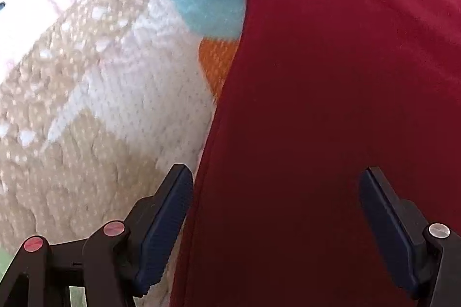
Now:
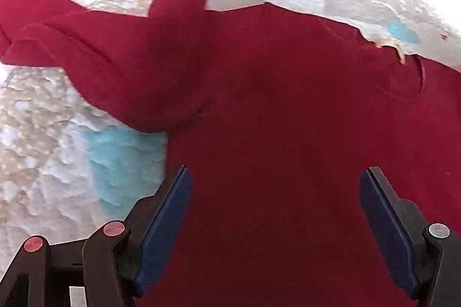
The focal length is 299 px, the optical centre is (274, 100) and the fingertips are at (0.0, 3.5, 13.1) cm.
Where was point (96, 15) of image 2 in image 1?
out of view
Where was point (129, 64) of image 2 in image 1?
out of view
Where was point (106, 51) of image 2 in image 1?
out of view
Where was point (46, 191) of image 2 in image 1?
[139, 35]
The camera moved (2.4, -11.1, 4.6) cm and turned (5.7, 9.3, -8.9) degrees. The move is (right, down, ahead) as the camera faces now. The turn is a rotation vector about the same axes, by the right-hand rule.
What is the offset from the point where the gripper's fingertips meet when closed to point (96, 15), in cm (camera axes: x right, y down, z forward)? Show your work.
Same point in image 1: out of view, so can't triangulate
Depth ~ 19.1 cm
Right of the camera ~ -13.5 cm
Down from the camera ~ -6.5 cm
Offset = (right, down, depth) - fingertips = (-13.5, -6.5, 19.1) - (0.0, 3.5, 13.1) = (-13.5, -10.0, 6.0) cm
Would closing now pinch that exact spot? no
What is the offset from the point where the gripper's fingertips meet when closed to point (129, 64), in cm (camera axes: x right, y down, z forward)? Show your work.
Same point in image 1: out of view, so can't triangulate
Depth ~ 18.4 cm
Right of the camera ~ -9.7 cm
Down from the camera ~ -2.4 cm
Offset = (right, down, depth) - fingertips = (-9.7, -2.4, 18.4) - (0.0, 3.5, 13.1) = (-9.7, -5.9, 5.3) cm
Would closing now pinch that exact spot? no
